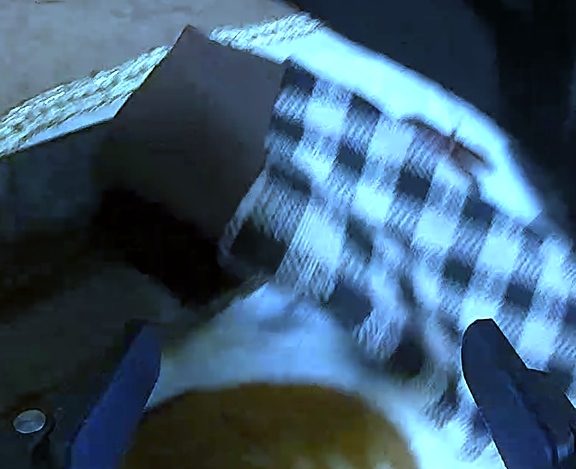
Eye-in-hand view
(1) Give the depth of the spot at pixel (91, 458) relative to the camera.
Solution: About 7.3 centimeters
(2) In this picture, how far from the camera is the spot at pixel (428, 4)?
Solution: About 23.5 centimeters
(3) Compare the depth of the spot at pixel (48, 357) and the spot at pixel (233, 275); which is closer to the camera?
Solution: The spot at pixel (48, 357)
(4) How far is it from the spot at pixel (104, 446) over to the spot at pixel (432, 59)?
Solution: About 24.2 centimeters
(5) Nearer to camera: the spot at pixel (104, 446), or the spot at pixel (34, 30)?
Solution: The spot at pixel (104, 446)
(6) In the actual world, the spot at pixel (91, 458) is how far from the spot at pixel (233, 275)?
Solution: About 7.5 centimeters
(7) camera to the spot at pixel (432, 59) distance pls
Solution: About 23.8 centimeters
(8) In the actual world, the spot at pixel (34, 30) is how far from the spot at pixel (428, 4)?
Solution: About 20.8 centimeters
